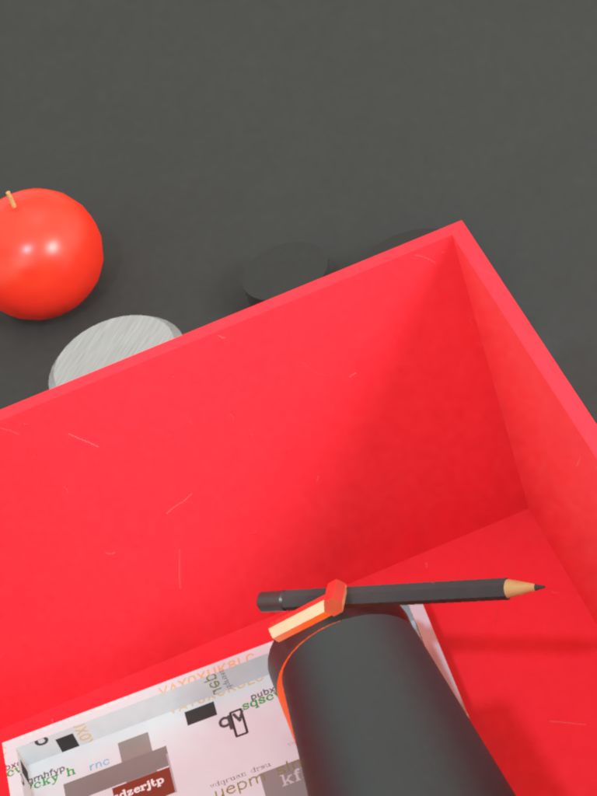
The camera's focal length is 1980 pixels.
> When you look at this photo, can you tell me which of the two, the point at (478, 133) or the hex key near (310, 612), is positioned farther away from the camera that took it? Tell me briefly.
The point at (478, 133), by depth.
> Which lies at the greater depth: the point at (154, 290) or the pencil near (402, 594)? Answer in a sentence.
The point at (154, 290) is more distant.
> Estimate the camera's range to the point at (239, 696). In meters, please. Tell me briefly.
Depth: 0.890 metres.
> Can you tell if the point at (519, 617) is more than 0.44 metres away from the camera?
yes
> For this image, determine the depth of the point at (353, 460). In meters, please. Tell me briefly.
Roughly 0.881 metres.
> Give me the depth of the point at (481, 608). In meters, please. Answer in a sentence.
The depth is 0.893 metres.
> Quick one: depth of the point at (321, 553)? In meters, please. Tell me briefly.
0.910 metres, roughly.
